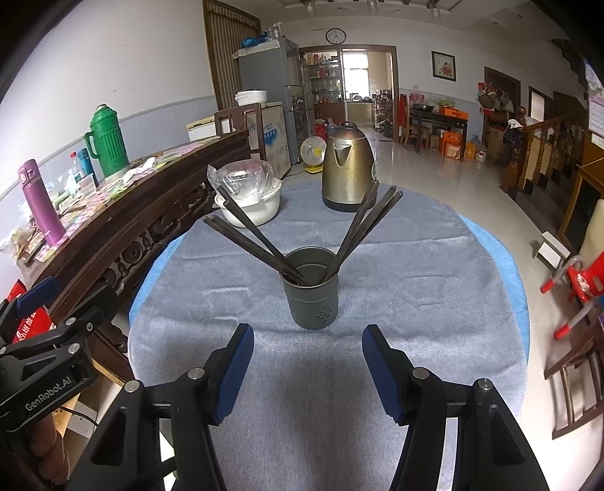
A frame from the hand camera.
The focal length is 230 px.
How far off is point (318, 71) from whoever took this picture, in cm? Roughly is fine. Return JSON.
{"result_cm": 322}
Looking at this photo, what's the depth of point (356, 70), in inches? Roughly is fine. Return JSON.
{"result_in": 131}
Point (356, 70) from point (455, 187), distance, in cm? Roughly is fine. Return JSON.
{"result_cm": 337}
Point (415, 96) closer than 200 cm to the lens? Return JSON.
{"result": false}
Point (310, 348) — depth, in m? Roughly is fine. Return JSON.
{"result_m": 0.32}
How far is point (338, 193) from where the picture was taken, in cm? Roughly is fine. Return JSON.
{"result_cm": 57}
